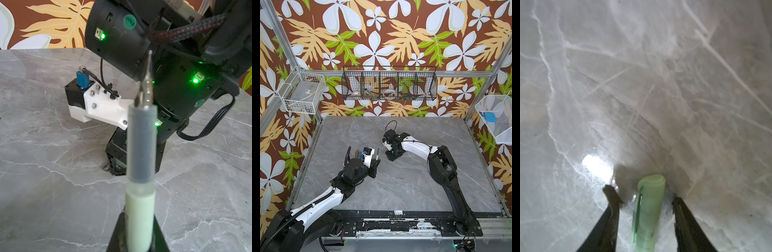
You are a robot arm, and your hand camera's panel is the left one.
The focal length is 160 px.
Prompt: Nearer to camera: the grey marble-look tabletop at x=3, y=142, or point x=58, y=32?
Response: the grey marble-look tabletop at x=3, y=142

Prompt: Tell me the distance from the viewpoint to point x=48, y=218. Report lengths in inches.
Response: 8.7in

Prompt: Depth reading at point x=166, y=221 (inches)?
Response: 9.7in

Prompt: Distance of the grey marble-look tabletop at x=3, y=142 relative to point x=1, y=93 (inches)?
Response: 4.7in

Prompt: Please tell me the depth of point x=115, y=60 as seen from the camera. Report lengths in inches.
Response: 5.9in

Prompt: Quick one: point x=20, y=88 or point x=122, y=110, which is farther out from the camera?
Response: point x=20, y=88

